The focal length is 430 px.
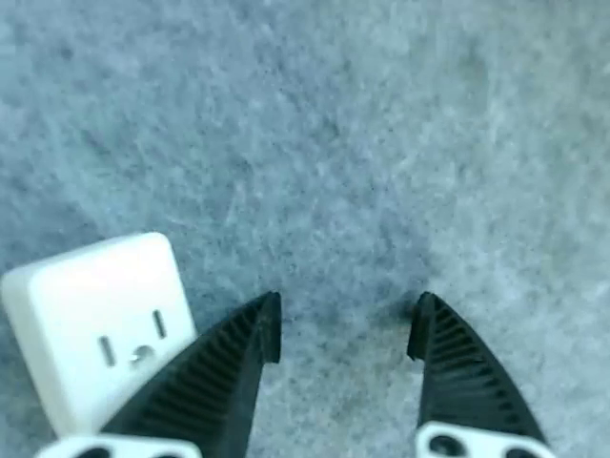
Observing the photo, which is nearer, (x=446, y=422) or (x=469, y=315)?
(x=446, y=422)

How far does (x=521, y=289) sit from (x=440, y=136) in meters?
0.053

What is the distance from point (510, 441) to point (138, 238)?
87 millimetres

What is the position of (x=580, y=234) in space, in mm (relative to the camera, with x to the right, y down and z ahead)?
(83, 1, 135)

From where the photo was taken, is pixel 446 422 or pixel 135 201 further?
pixel 135 201

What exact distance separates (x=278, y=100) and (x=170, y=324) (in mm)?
65

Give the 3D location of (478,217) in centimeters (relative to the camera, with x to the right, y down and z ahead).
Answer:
(4.8, -0.4, 12.9)

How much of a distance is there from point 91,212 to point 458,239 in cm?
10.1

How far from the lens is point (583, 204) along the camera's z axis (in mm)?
135

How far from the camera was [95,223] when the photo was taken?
110 millimetres

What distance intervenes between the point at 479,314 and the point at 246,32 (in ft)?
0.342

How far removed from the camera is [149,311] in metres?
0.100

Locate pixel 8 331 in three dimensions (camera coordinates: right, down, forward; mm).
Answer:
(-77, 25, 107)

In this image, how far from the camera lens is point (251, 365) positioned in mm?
100

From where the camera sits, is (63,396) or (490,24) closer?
(63,396)

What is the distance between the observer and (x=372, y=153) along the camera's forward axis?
12.3 centimetres

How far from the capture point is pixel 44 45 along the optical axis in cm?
10.7

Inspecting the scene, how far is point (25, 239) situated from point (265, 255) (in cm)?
6.0

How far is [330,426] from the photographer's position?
0.122 m

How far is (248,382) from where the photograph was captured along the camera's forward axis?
9.7cm

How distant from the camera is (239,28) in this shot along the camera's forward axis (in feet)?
0.380
